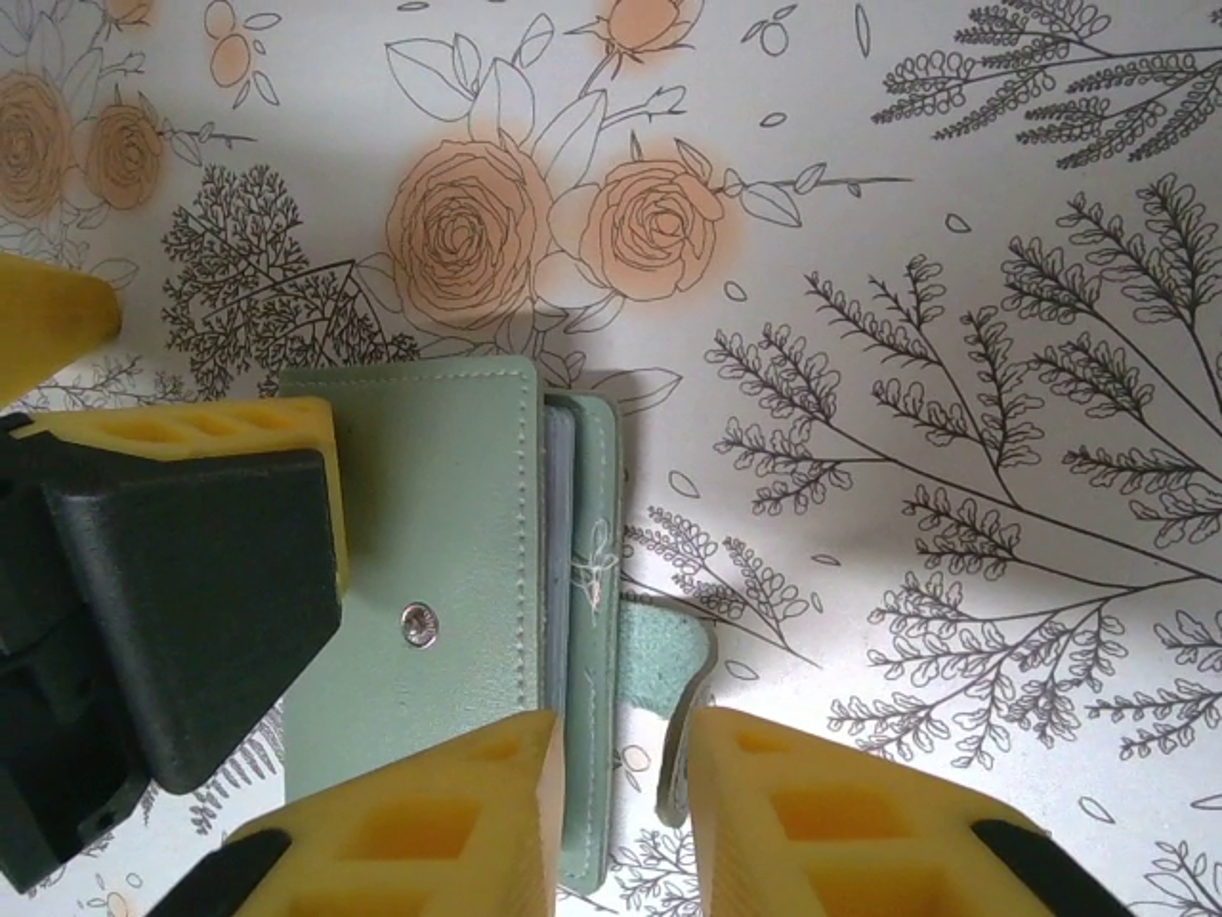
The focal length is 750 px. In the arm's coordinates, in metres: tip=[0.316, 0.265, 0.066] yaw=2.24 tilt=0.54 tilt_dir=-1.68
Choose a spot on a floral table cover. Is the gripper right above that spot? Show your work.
Floral table cover: at (881, 256)
Where the gripper would land: (731, 627)
Error right in the picture ≈ 0.026 m
Error up in the picture ≈ 0.066 m
Picture right, in the arm's axes = (cos(yaw), sin(yaw)) = (cos(2.24), sin(2.24)) = (-0.620, 0.784)
Picture up, in the arm's axes = (-sin(yaw), cos(yaw)) = (-0.784, -0.620)
Move = error right × picture right + error up × picture up = 0.026 × (-0.620, 0.784) + 0.066 × (-0.784, -0.620) = (-0.068, -0.021) m
Goal = tip + move = (0.316, 0.265) + (-0.068, -0.021) = (0.248, 0.244) m
Length of the move = √((-0.068)² + (-0.021)²) = 0.071 m
Lined up (within 0.02 m)? 0.071 ≥ 0.02, so no
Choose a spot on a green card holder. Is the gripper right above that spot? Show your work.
Green card holder: at (434, 654)
Where the gripper would land: (731, 627)
Error right in the picture ≈ -0.054 m
Error up in the picture ≈ -0.005 m
Picture right, in the arm's axes = (cos(yaw), sin(yaw)) = (cos(2.24), sin(2.24)) = (-0.620, 0.784)
Picture up, in the arm's axes = (-sin(yaw), cos(yaw)) = (-0.784, -0.620)
Move = error right × picture right + error up × picture up = -0.054 × (-0.620, 0.784) + (-0.005) × (-0.784, -0.620) = (0.037, -0.039) m
Goal = tip + move = (0.316, 0.265) + (0.037, -0.039) = (0.353, 0.226) m
Length of the move = √(0.037² + (-0.039)²) = 0.054 m
Lined up (within 0.02 m)? 0.054 ≥ 0.02, so no
